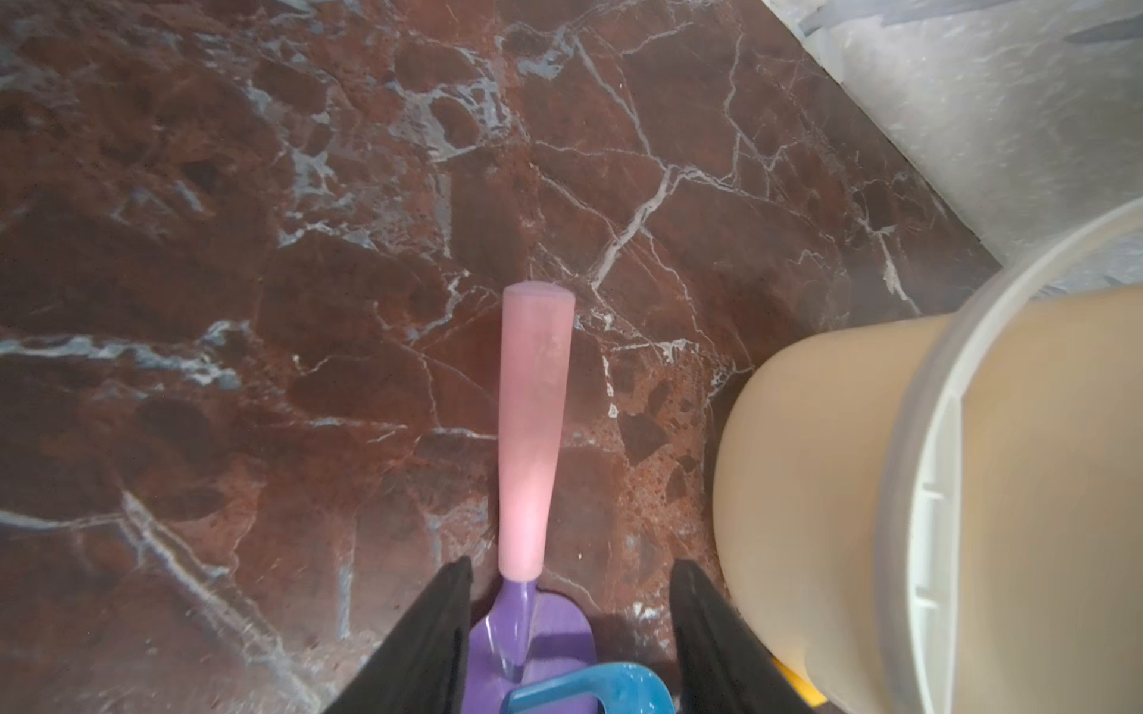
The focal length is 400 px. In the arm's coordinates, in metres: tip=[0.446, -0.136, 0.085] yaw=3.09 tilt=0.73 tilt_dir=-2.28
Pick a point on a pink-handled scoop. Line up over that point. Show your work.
Pink-handled scoop: pixel (530, 643)
Where the gripper would land: (481, 505)
Gap right in the picture ≈ 0.021 m
Gap up in the picture ≈ -0.054 m
Picture right, in the arm's axes = (cos(yaw), sin(yaw)) = (cos(3.09), sin(3.09)) = (-0.999, 0.052)
Picture up, in the arm's axes = (-sin(yaw), cos(yaw)) = (-0.052, -0.999)
Move = gap right * picture right + gap up * picture up = 0.021 * (-0.999, 0.052) + (-0.054) * (-0.052, -0.999) = (-0.018, 0.055) m
Target = tip + move = (0.446, -0.136) + (-0.018, 0.055) = (0.428, -0.081) m
Distance to move = sqrt((-0.018)^2 + 0.055^2) = 0.058 m
Already lined up (within 0.02 m)? 0.058 >= 0.02, so no
